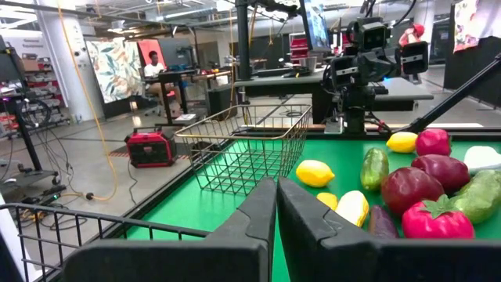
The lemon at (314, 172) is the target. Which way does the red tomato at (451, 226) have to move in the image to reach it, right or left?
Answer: left
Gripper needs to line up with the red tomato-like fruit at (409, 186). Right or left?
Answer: right
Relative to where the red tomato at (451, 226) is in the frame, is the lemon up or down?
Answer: up
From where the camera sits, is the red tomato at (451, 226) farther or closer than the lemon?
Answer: closer
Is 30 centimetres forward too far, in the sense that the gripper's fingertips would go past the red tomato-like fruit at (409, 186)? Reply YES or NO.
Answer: YES
